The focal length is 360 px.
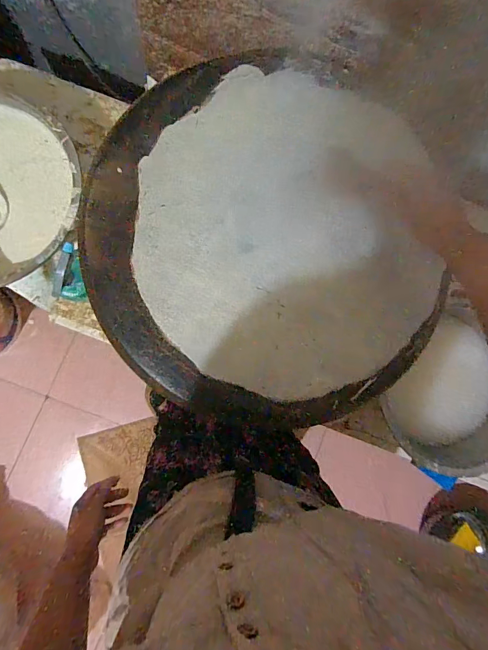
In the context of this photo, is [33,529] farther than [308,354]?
Yes

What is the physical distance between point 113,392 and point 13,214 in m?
0.824

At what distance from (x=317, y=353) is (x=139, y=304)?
0.259 meters

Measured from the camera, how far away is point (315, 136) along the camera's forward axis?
1.629 ft

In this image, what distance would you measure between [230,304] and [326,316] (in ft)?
0.462

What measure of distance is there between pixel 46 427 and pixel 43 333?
33.3 cm

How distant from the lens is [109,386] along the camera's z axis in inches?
53.73

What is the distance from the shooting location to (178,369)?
499 mm

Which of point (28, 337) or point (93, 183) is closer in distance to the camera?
point (93, 183)

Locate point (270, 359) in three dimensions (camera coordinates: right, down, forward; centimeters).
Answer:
(3.8, 4.5, 50.3)

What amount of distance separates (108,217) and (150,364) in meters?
0.209

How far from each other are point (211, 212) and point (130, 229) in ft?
0.372

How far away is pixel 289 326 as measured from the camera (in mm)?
505

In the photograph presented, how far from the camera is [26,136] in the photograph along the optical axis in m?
0.665

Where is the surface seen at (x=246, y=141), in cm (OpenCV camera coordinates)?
(0.4, -26.9, 49.1)

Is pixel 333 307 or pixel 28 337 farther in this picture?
pixel 28 337

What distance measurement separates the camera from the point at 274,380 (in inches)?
19.86

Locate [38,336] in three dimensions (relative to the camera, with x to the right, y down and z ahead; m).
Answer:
(-0.738, 0.032, 1.284)

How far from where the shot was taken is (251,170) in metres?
0.499

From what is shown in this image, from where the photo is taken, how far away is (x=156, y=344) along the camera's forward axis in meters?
0.490

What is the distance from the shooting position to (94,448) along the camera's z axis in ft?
4.250
